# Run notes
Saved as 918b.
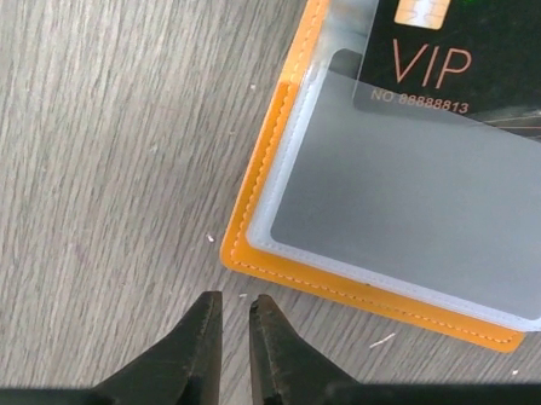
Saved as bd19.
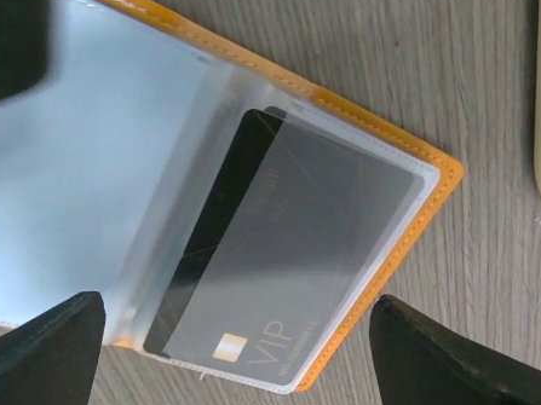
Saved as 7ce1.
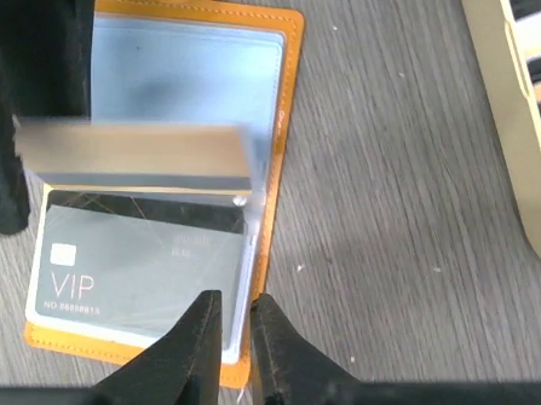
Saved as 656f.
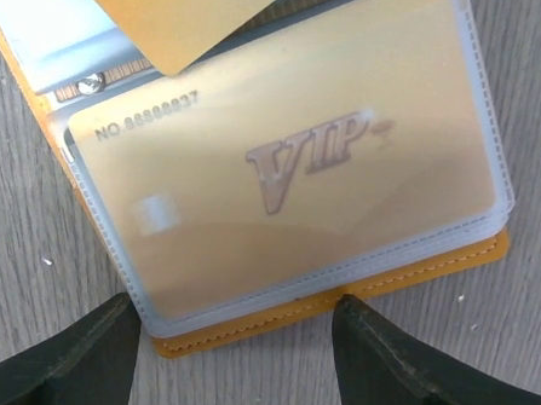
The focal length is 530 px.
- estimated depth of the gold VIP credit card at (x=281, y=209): 12.1 centimeters
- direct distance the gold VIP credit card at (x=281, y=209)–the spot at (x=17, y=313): 8.5 centimeters
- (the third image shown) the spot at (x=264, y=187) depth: 21.3 centimeters
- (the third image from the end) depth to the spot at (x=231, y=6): 13.6 centimeters
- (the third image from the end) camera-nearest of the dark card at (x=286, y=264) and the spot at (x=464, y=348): The spot at (x=464, y=348)
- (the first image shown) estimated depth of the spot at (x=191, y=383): 8.1 centimeters
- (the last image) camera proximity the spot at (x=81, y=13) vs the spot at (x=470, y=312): The spot at (x=81, y=13)
